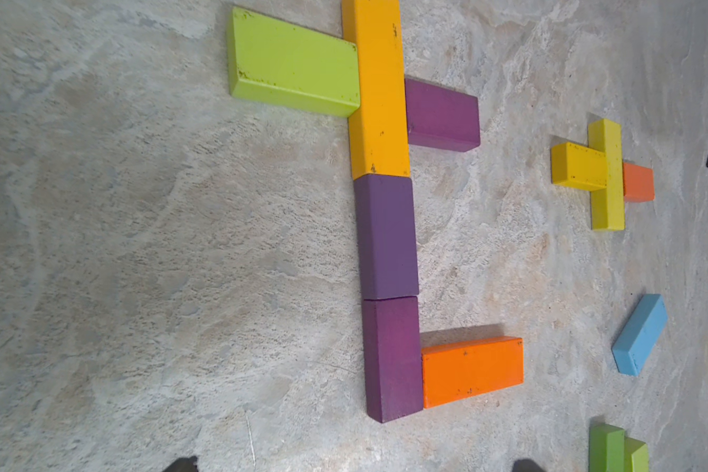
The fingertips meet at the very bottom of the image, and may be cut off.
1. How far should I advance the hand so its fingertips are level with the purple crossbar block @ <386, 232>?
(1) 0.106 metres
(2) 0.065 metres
1
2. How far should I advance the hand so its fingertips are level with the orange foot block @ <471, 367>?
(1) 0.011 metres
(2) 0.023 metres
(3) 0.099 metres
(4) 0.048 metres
3
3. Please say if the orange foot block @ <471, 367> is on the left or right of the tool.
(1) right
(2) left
1
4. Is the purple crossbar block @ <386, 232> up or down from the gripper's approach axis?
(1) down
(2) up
2
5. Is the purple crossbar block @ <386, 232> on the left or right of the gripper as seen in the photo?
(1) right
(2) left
1
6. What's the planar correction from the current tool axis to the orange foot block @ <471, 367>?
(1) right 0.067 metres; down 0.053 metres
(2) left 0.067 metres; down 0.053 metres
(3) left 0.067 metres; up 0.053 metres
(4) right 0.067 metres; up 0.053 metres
1
